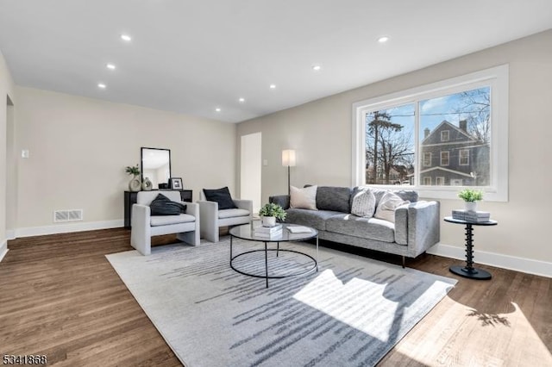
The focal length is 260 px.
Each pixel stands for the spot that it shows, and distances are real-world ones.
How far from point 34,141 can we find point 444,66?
6379 millimetres

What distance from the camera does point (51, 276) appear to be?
8.76 ft

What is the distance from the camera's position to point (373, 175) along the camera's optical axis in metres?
4.29

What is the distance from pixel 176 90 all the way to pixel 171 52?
1.44 meters

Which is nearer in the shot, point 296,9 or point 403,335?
point 403,335

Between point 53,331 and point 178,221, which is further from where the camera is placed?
point 178,221

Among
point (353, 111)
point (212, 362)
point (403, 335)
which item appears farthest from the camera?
point (353, 111)

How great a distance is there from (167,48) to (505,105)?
3.87m

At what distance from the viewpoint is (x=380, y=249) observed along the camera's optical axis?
3084mm

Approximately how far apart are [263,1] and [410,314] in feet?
9.08

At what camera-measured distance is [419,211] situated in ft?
9.31

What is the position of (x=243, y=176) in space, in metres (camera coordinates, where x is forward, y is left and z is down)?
(7.03, 0.87, -0.20)

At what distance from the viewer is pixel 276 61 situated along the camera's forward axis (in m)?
3.36

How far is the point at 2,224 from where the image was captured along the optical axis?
10.6 feet

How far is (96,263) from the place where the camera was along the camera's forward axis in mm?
3078

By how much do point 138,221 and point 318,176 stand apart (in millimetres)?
3056

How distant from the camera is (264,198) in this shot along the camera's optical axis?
6.14 meters

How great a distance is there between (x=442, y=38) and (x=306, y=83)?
6.02ft

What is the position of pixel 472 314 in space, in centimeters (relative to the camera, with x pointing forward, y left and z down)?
(195, -146, 98)

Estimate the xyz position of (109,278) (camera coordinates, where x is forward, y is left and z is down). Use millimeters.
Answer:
(2607, 1664, 950)

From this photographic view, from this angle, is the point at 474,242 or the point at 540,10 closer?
the point at 540,10

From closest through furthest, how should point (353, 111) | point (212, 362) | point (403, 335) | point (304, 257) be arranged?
point (212, 362) → point (403, 335) → point (304, 257) → point (353, 111)

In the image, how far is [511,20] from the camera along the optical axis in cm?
248
